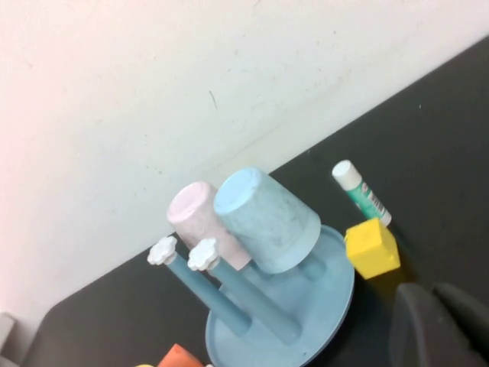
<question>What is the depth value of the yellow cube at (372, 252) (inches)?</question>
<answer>14.2 in</answer>
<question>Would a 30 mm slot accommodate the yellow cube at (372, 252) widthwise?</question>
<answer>nope</answer>
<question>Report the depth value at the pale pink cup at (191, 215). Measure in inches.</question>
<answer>15.0 in</answer>
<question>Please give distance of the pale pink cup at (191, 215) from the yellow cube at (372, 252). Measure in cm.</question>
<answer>14.7 cm</answer>
